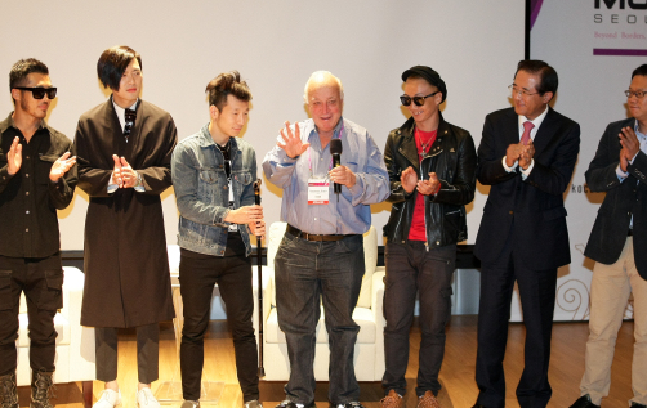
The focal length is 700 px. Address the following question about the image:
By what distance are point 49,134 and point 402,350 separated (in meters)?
2.34

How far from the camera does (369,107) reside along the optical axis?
572 cm

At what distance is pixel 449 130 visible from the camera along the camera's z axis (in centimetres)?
397

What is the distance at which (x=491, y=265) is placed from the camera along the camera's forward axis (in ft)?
13.0

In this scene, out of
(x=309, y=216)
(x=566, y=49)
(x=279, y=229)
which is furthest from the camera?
(x=566, y=49)

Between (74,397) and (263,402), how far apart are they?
1175 millimetres

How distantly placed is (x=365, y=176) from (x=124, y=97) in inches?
54.0

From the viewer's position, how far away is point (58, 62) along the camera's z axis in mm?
5380

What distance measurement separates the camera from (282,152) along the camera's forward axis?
12.4 feet

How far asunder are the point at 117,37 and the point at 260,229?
2.63 meters

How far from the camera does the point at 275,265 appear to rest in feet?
13.0

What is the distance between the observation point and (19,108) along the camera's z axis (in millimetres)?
3843

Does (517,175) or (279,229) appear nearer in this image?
(517,175)

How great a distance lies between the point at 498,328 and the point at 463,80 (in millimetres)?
2522

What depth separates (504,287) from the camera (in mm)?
3947

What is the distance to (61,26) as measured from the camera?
5361 mm

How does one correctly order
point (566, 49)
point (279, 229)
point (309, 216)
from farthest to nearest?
point (566, 49) > point (279, 229) > point (309, 216)

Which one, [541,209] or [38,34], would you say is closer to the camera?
[541,209]

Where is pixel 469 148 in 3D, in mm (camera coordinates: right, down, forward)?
(830, -315, 3965)

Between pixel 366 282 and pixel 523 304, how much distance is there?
1148mm

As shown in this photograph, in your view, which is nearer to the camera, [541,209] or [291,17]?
[541,209]

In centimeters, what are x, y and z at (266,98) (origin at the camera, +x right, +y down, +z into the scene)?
(-46, -85, 562)

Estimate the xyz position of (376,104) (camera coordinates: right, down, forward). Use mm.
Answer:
(438, -813, 5727)
